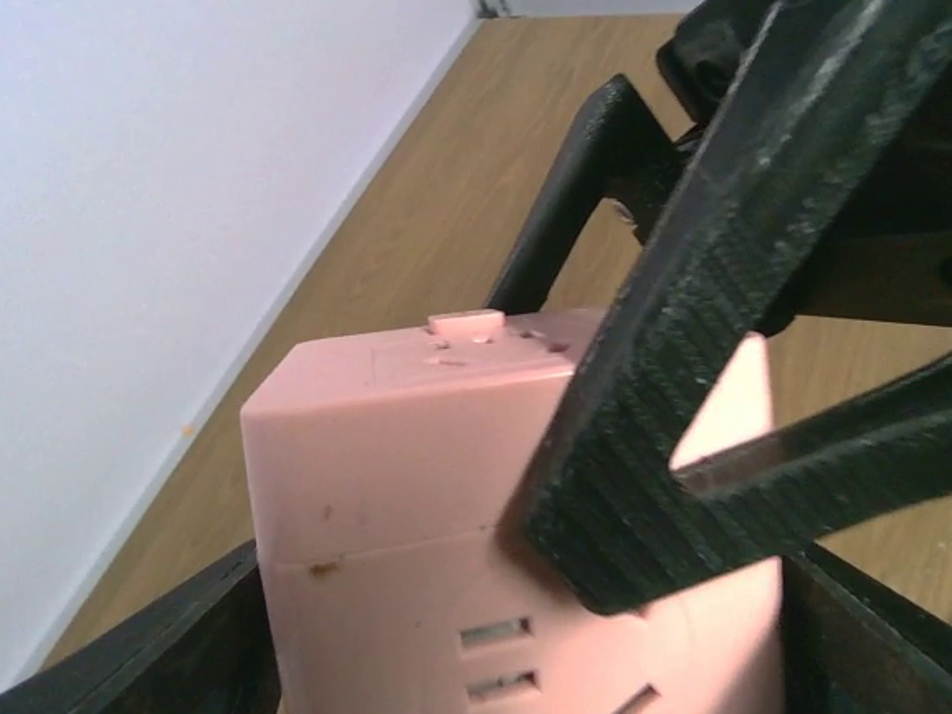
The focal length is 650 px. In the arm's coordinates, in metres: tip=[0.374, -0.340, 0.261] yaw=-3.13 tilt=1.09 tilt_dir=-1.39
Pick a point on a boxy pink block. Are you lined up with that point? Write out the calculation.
Boxy pink block: at (418, 618)
Where the gripper would land if lowered straight down: (523, 576)
Offset right in the image ≈ -0.003 m
Offset up in the image ≈ -0.012 m
Image right, in the arm's axes = (cos(yaw), sin(yaw)) = (cos(-3.13), sin(-3.13)) = (-1.000, -0.012)
Image up, in the arm's axes = (-sin(yaw), cos(yaw)) = (0.012, -1.000)
Move = offset right · image right + offset up · image up = -0.003 · (-1.000, -0.012) + (-0.012) · (0.012, -1.000) = (0.003, 0.012) m
Goal = tip + move = (0.374, -0.340) + (0.003, 0.012) = (0.377, -0.328) m
Length of the move = √(0.003² + 0.012²) = 0.012 m
Lined up (within 0.02 m)? 0.012 < 0.02, so yes
